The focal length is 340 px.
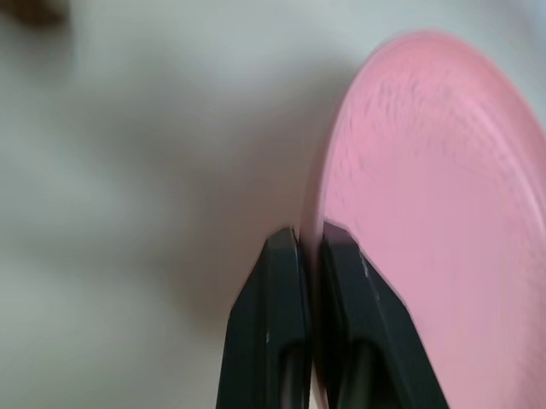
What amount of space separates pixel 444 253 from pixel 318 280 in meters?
0.10

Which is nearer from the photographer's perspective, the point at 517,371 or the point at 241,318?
the point at 241,318

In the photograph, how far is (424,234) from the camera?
14.5cm

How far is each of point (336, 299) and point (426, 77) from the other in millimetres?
136

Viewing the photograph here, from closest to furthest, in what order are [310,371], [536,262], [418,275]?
1. [310,371]
2. [418,275]
3. [536,262]

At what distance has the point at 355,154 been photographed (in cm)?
12.9

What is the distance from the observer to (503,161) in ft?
0.63

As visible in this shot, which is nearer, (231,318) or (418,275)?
(231,318)

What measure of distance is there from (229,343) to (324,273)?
2.4 centimetres

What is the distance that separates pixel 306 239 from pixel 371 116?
76mm

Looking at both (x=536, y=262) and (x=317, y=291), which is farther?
(x=536, y=262)

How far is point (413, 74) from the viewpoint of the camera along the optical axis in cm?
15.2

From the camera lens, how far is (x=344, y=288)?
66 mm

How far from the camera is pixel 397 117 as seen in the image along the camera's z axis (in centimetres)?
14.6

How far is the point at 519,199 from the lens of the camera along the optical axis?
0.20 meters

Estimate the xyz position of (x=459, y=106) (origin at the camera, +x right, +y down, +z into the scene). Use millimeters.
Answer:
(100, -51, 174)

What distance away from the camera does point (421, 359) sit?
0.197 ft

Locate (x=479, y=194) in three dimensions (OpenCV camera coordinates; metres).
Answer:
(0.114, -0.005, 0.179)

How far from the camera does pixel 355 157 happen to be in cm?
12.9

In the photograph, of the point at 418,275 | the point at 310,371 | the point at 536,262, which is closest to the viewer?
the point at 310,371

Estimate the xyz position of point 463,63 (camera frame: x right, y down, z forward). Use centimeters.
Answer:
(10.0, -7.2, 17.1)

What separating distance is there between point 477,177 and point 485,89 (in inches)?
1.94
